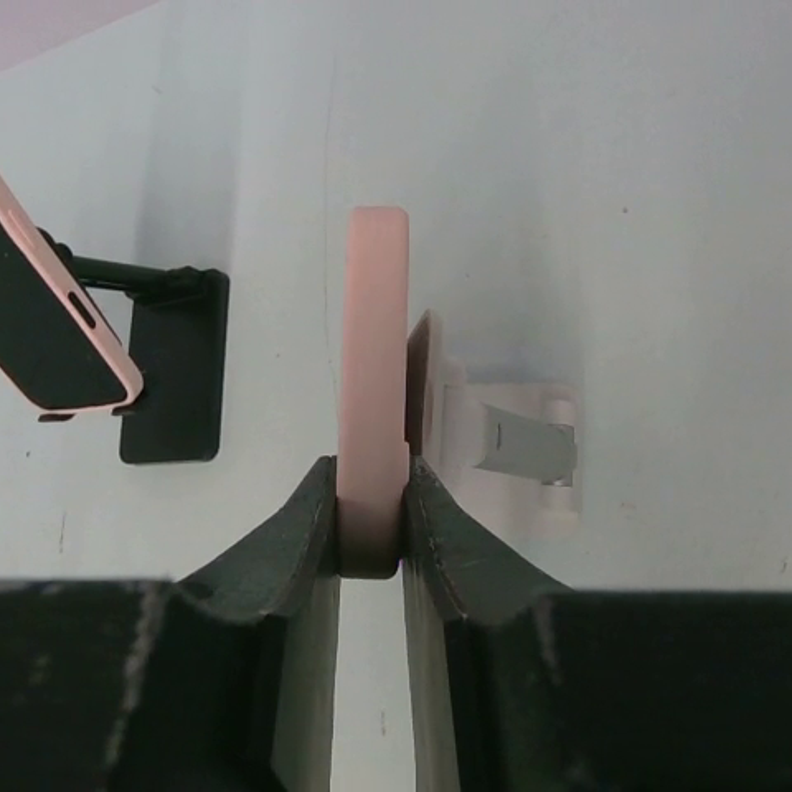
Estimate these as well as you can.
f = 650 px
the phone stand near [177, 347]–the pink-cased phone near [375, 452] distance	286 mm
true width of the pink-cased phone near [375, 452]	12 mm
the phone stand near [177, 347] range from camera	383 mm
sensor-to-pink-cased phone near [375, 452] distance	126 mm
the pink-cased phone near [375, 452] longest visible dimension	75 mm
